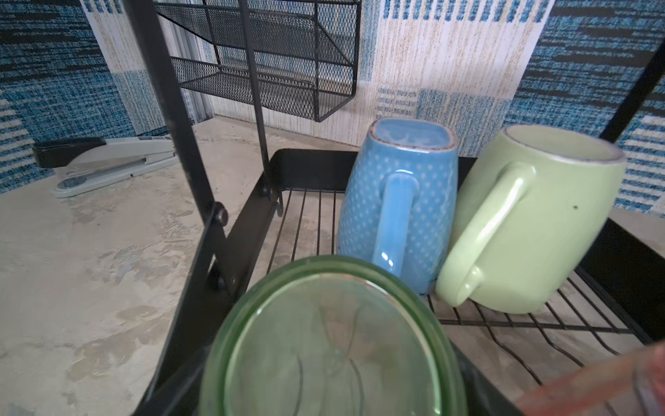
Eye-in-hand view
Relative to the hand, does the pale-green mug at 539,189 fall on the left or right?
right
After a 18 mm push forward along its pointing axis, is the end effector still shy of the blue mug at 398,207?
yes
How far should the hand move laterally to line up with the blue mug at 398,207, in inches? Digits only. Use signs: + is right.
1.4
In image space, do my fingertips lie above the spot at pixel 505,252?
no
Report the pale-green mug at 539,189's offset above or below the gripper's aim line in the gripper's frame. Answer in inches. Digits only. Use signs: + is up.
1.5
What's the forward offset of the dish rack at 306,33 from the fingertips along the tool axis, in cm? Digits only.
40.4
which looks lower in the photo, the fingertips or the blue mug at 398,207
the fingertips
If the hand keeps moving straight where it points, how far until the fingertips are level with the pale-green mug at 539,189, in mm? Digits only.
56
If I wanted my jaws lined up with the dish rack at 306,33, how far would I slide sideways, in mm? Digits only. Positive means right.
-42
